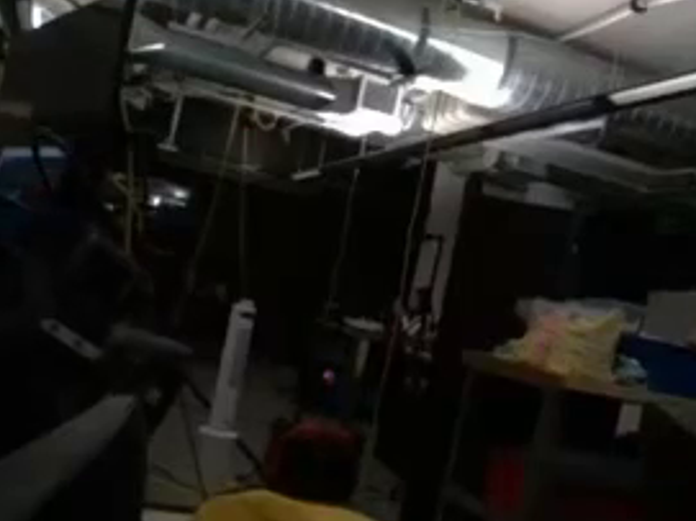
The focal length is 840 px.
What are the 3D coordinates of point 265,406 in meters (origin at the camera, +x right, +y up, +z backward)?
(-0.483, -0.854, -4.818)

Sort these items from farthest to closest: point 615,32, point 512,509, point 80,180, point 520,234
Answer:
point 615,32 > point 520,234 > point 512,509 > point 80,180

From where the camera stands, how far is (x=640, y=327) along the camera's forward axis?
11.288 ft

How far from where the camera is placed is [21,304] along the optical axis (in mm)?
557

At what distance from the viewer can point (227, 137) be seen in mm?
5115

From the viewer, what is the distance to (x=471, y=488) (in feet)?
11.34

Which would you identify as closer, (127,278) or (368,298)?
(127,278)

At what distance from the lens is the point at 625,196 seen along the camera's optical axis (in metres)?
4.71

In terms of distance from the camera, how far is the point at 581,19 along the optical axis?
4.17 meters

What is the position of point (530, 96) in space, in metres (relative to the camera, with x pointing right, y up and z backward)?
(0.949, 0.857, -4.417)

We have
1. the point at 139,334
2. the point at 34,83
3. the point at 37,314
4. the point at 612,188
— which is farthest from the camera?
the point at 612,188

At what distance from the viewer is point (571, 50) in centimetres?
442.5

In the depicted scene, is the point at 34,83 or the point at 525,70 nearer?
the point at 34,83

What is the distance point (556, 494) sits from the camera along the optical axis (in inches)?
121.85

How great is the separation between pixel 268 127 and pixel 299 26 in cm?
103.1

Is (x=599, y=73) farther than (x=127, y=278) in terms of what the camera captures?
Yes

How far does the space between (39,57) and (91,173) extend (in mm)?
325

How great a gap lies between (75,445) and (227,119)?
5.17 m

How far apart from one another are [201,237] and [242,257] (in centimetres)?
28.1

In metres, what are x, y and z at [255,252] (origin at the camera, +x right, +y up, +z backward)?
(-0.560, 0.043, -5.000)

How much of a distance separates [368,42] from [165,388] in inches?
151.43

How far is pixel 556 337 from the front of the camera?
316.2 centimetres

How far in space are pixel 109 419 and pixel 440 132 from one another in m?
4.93
